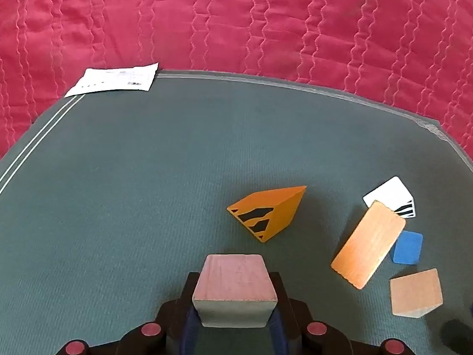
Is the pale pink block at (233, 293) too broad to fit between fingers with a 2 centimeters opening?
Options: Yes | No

Yes

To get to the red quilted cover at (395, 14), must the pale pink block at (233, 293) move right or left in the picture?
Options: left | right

right

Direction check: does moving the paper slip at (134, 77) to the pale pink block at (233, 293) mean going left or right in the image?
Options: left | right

right

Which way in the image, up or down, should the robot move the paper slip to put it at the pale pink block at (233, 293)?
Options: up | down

down

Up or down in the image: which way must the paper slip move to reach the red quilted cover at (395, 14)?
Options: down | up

up

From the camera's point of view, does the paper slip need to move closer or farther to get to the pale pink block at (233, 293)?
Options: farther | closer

closer

